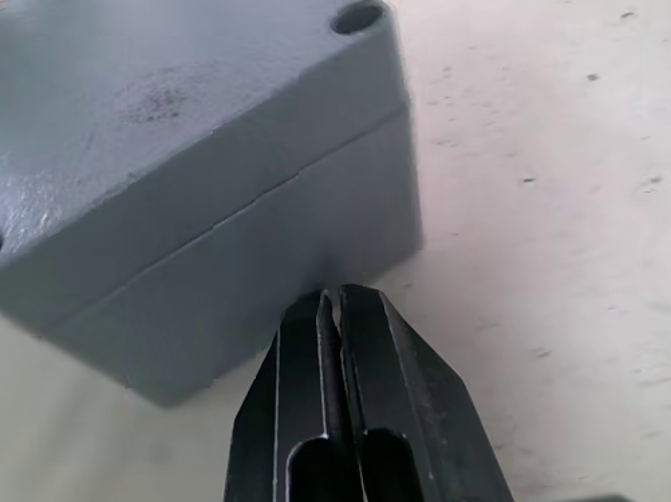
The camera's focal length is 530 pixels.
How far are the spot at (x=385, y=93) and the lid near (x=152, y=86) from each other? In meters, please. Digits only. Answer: 0.034
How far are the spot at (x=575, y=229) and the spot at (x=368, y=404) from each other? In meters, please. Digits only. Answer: 0.066
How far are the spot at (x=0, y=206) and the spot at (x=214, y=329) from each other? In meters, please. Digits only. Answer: 0.038
